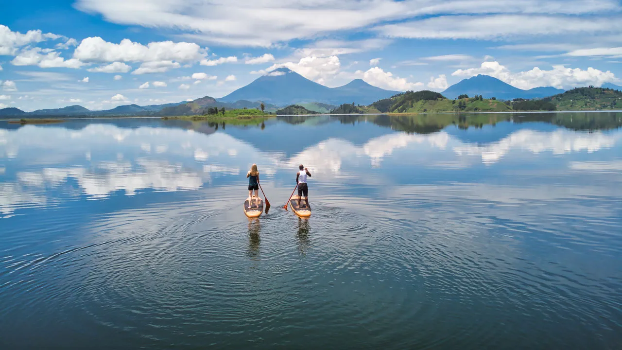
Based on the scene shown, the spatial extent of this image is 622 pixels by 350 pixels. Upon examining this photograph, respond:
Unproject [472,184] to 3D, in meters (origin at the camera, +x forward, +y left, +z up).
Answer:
(36.81, -16.40, -0.96)

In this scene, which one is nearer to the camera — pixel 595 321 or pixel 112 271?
pixel 595 321

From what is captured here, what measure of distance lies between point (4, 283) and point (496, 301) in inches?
816

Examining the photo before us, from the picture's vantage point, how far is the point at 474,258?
17.7 m

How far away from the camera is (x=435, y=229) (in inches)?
873

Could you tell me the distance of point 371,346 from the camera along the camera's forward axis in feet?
37.9

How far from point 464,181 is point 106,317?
35.3 metres

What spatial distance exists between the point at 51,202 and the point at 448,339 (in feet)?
110

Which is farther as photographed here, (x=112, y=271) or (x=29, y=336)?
(x=112, y=271)

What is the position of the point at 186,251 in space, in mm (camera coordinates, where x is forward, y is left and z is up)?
(18984, 6542, -4017)

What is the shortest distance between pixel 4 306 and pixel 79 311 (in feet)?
10.7

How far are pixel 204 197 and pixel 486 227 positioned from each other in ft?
74.8

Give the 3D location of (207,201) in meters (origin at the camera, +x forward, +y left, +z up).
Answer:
(30.59, 8.73, -2.28)

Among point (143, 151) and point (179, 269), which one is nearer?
point (179, 269)

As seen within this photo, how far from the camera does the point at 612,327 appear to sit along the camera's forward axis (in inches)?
482

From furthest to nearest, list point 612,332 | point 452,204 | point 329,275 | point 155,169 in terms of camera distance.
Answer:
point 155,169 > point 452,204 > point 329,275 > point 612,332

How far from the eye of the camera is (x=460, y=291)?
1465 cm

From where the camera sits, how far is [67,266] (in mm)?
17438

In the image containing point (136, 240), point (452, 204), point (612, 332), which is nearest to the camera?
point (612, 332)

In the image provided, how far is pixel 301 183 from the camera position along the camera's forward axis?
27609 millimetres

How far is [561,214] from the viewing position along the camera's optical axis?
25672 mm

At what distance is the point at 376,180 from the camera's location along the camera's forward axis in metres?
39.9

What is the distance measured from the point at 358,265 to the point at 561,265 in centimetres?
942
